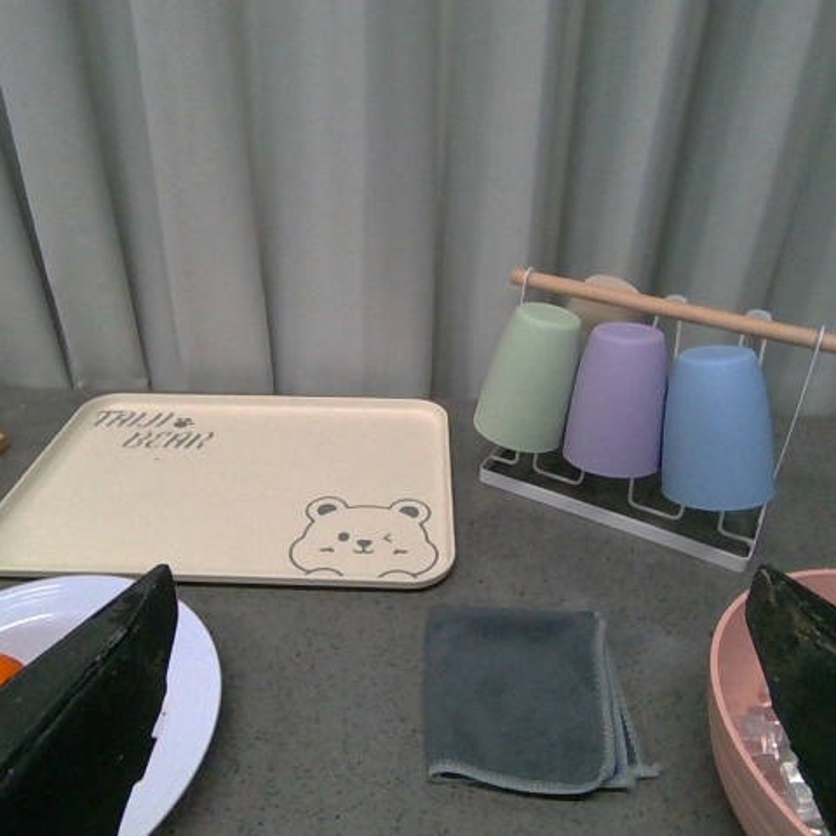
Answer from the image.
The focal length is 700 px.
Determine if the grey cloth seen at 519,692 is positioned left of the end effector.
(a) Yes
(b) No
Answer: (b)
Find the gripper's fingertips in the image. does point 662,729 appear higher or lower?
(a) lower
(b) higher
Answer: (a)
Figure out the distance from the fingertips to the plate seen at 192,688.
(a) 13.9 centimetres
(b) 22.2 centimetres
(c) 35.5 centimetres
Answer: (c)
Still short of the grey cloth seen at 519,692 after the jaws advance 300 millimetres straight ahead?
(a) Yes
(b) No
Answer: (b)
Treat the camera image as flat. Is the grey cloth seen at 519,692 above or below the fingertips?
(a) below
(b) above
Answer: (a)
